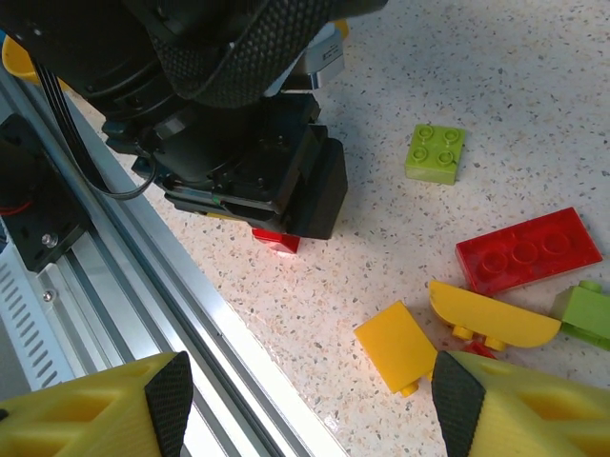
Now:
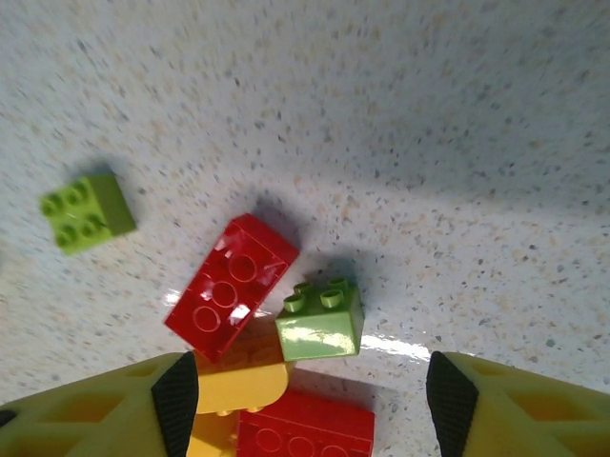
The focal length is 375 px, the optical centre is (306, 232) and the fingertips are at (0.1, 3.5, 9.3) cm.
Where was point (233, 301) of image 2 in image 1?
[528, 261]
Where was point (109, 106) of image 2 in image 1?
[493, 107]
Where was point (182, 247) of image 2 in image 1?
[481, 214]
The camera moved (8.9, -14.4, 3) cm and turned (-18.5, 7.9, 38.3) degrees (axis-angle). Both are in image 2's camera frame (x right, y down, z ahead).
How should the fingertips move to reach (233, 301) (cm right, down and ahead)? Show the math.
Same point in image 1: (528, 261)
Lens distortion: small
Without the rotation = (528, 261) rotated by (18.5, -7.9, -38.3) degrees = (412, 16)
Shift in y = 16 - 301 = -285 px
Pixels from centre = 16 - 232 = -216 px
Depth = (focal length * move down - pixels from centre * move ahead) / shift = (375 * (-14.4) - (-216) * 3) / (-285) = (-5400 - (-648)) / (-285) = -4752 / (-285) = 16.7 cm
Right of the camera = (x - centre x) * depth / focal length = (233 - 306) * 16.7 / 375 = -3.3 cm
Down from the camera = (y - centre y) * depth / focal length = (301 - 232) * 16.7 / 375 = 3.1 cm
From the fingertips = (right, down, depth) - fingertips = (-3.3, 3.1, 16.7) - (0.1, 3.5, 9.3) = (-3.4, -0.4, 7.4) cm
Between the fingers? no
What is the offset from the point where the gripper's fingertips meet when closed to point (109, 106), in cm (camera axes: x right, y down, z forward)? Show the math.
Same point in image 1: (493, 107)
Lens distortion: small
Without the rotation = (493, 107) rotated by (18.5, -7.9, -38.3) degrees = (290, -129)
Shift in y = -129 - 106 = -235 px
Pixels from centre = -129 - 232 = -361 px
Depth = (focal length * move down - pixels from centre * move ahead) / shift = (375 * (-14.4) - (-361) * 3) / (-235) = (-5400 - (-1083)) / (-235) = -4317 / (-235) = 18.4 cm
Right of the camera ~ -9.8 cm
Down from the camera ~ -6.3 cm
From the fingertips = (right, down, depth) - fingertips = (-9.8, -6.3, 18.4) - (0.1, 3.5, 9.3) = (-9.9, -9.8, 9.1) cm
Between the fingers? no
